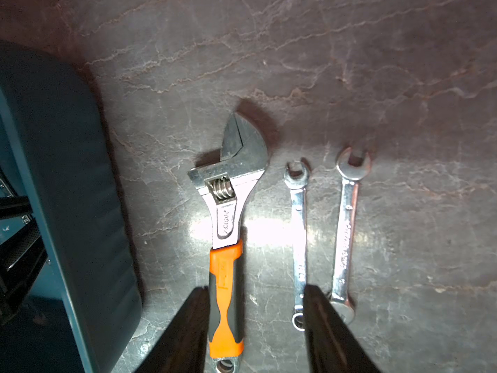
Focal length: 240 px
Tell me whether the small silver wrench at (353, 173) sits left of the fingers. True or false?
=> False.
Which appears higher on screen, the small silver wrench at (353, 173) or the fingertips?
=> The small silver wrench at (353, 173).
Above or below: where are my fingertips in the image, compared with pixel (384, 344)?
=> Above.
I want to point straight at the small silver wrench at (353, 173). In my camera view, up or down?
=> up
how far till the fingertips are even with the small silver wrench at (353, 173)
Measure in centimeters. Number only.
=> 6.5
